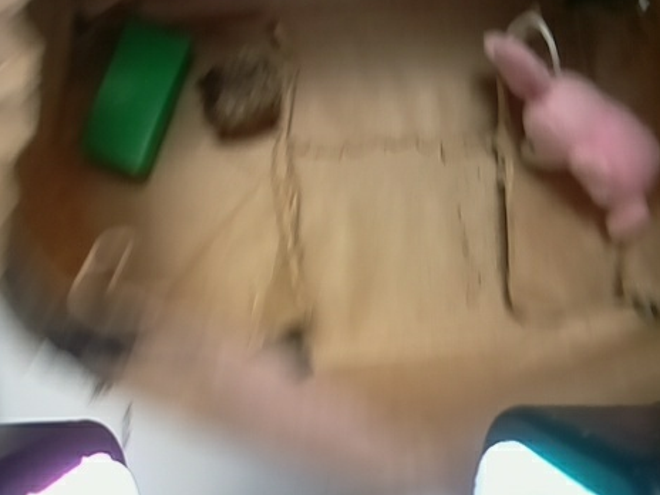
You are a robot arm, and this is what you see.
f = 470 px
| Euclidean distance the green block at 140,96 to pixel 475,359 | 21 cm |
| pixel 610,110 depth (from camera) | 21 cm |
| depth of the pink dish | not in this picture |
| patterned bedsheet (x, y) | not in frame |
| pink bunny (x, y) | 578,131 |
